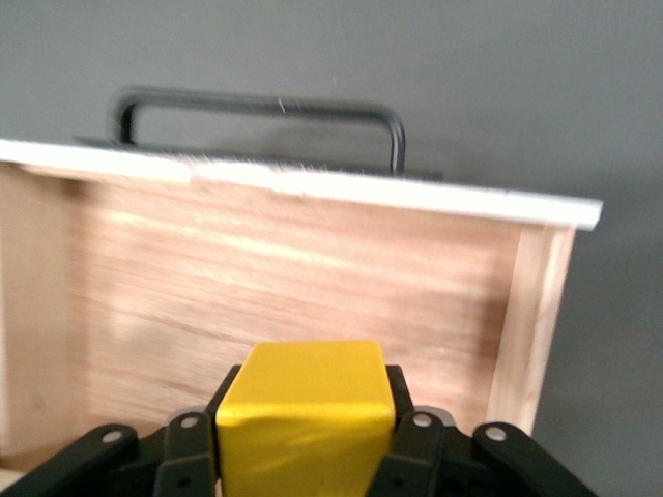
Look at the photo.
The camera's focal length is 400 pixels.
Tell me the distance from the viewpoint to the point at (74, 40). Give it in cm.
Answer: 34.6 centimeters or so.
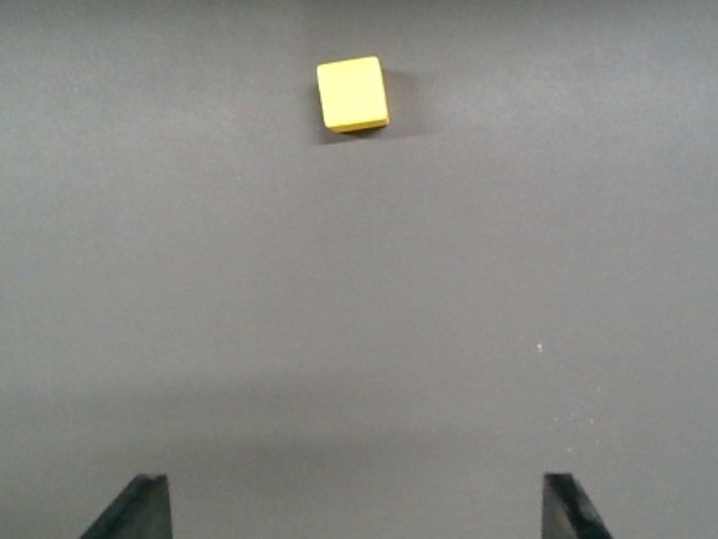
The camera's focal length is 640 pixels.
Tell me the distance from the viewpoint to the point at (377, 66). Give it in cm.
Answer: 50.1 centimeters or so.
